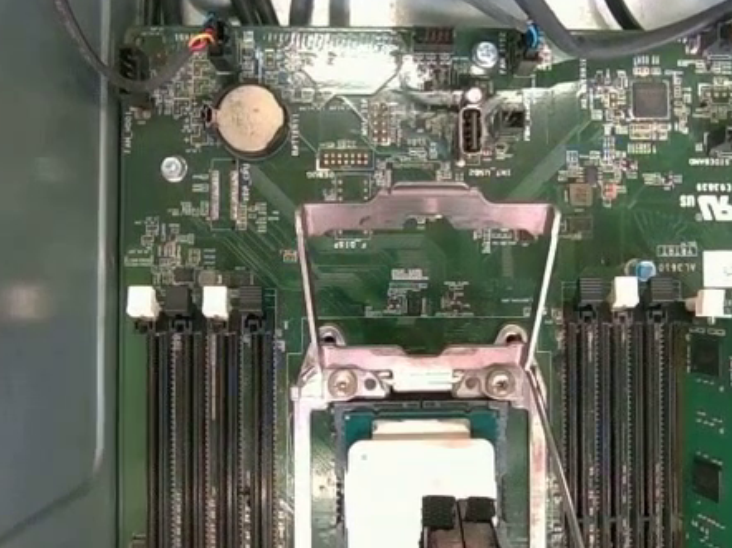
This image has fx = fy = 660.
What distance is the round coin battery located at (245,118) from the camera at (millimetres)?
Depth: 196 millimetres.
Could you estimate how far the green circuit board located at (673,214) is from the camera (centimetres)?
20 centimetres.
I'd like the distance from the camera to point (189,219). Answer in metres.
Roughly 0.20 metres.
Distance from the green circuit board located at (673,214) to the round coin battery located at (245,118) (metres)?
It's about 0.13 metres.
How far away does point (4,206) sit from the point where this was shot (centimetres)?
The depth is 15 centimetres.
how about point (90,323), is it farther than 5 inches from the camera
Yep.
